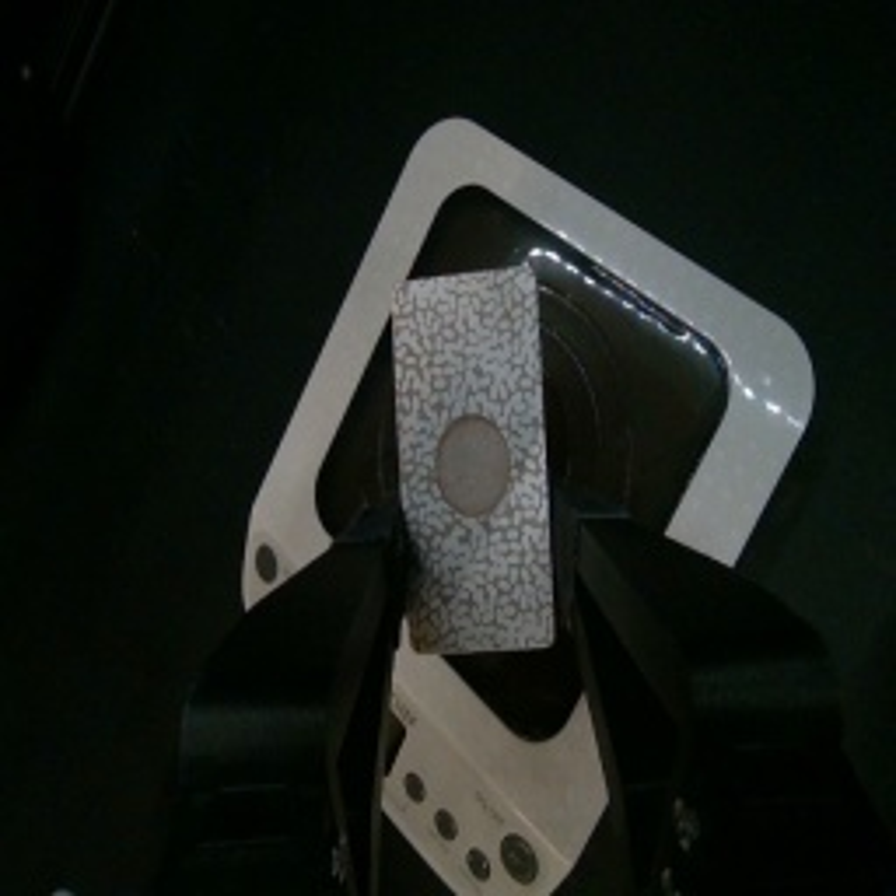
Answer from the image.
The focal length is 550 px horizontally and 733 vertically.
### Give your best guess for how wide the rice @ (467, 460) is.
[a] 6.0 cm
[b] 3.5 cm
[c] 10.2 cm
[b] 3.5 cm

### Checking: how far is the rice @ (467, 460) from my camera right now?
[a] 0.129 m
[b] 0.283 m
[a] 0.129 m

